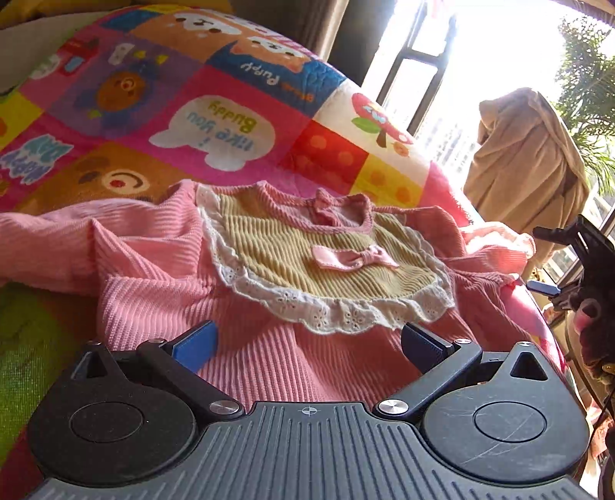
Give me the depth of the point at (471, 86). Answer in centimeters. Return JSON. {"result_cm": 191.8}
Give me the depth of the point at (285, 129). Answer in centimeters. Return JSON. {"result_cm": 36.5}
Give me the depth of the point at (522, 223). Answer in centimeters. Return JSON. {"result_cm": 74.9}
